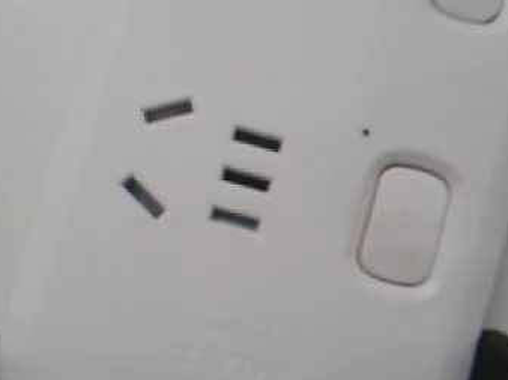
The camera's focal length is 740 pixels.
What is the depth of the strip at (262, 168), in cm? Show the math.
True size: about 6.8 cm
Opposite edges: (74, 119), (507, 234)
Size in the image = sqrt((507 - 74)^2 + (234 - 119)^2) = 448 px
Distance from the camera = focal length * true size / size in the image = 740 * 6.8 / 448 = 11.2 cm
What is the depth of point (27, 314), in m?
0.110
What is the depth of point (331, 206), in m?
0.111
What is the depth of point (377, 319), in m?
0.110
